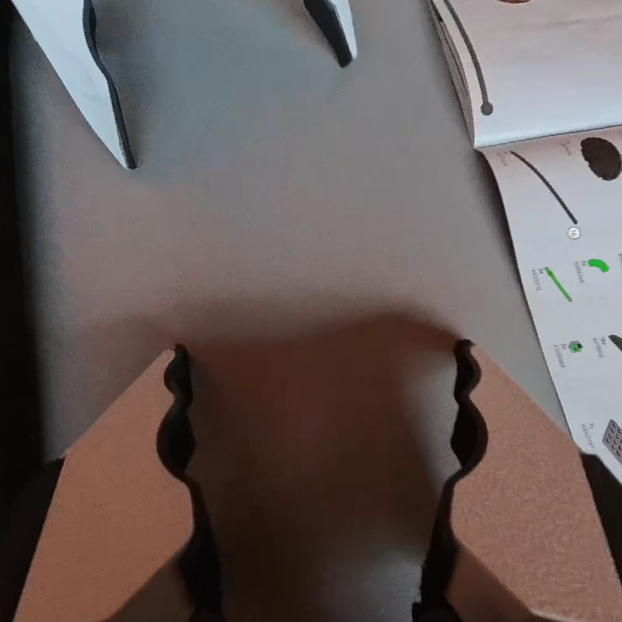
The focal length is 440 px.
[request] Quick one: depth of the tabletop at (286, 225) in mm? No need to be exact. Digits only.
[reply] 175
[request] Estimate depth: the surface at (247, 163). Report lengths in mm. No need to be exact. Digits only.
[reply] 187
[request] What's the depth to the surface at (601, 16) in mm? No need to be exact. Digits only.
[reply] 207
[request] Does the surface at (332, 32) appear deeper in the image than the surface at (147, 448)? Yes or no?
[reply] yes
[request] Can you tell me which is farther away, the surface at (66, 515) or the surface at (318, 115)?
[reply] surface at (318, 115)
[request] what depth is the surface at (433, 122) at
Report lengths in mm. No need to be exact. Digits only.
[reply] 193
